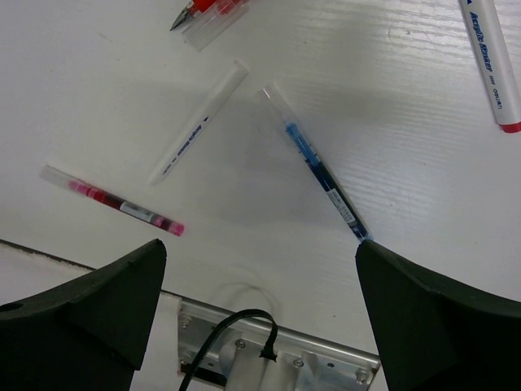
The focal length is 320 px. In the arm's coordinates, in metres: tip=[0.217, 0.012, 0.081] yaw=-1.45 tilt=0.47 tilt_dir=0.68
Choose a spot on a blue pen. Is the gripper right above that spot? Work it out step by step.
Blue pen: pixel (279, 112)
Spot straight below the gripper: (297, 169)
Offset right in the image ≈ -0.014 m
Offset up in the image ≈ 0.041 m
Image right, in the arm's axes = (cos(yaw), sin(yaw)) = (cos(-1.45), sin(-1.45)) = (0.121, -0.993)
Image up, in the arm's axes = (-sin(yaw), cos(yaw)) = (0.993, 0.121)
Move = offset right × image right + offset up × image up = -0.014 × (0.121, -0.993) + 0.041 × (0.993, 0.121) = (0.039, 0.019) m
Goal = tip + move = (0.217, 0.012) + (0.039, 0.019) = (0.256, 0.031) m
Length of the move = √(0.039² + 0.019²) = 0.043 m
Lined up (within 0.02 m)? 0.043 ≥ 0.02, so no
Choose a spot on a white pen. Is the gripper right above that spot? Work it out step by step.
White pen: pixel (217, 97)
Spot straight below the gripper: (297, 169)
Offset right in the image ≈ -0.058 m
Offset up in the image ≈ 0.049 m
Image right, in the arm's axes = (cos(yaw), sin(yaw)) = (cos(-1.45), sin(-1.45)) = (0.121, -0.993)
Image up, in the arm's axes = (-sin(yaw), cos(yaw)) = (0.993, 0.121)
Move = offset right × image right + offset up × image up = -0.058 × (0.121, -0.993) + 0.049 × (0.993, 0.121) = (0.042, 0.064) m
Goal = tip + move = (0.217, 0.012) + (0.042, 0.064) = (0.259, 0.076) m
Length of the move = √(0.042² + 0.064²) = 0.077 m
Lined up (within 0.02 m)? 0.077 ≥ 0.02, so no
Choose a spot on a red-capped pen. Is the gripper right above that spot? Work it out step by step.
Red-capped pen: pixel (187, 12)
Spot straight below the gripper: (297, 169)
Offset right in the image ≈ -0.075 m
Offset up in the image ≈ 0.103 m
Image right, in the arm's axes = (cos(yaw), sin(yaw)) = (cos(-1.45), sin(-1.45)) = (0.121, -0.993)
Image up, in the arm's axes = (-sin(yaw), cos(yaw)) = (0.993, 0.121)
Move = offset right × image right + offset up × image up = -0.075 × (0.121, -0.993) + 0.103 × (0.993, 0.121) = (0.093, 0.087) m
Goal = tip + move = (0.217, 0.012) + (0.093, 0.087) = (0.310, 0.099) m
Length of the move = √(0.093² + 0.087²) = 0.127 m
Lined up (within 0.02 m)? 0.127 ≥ 0.02, so no
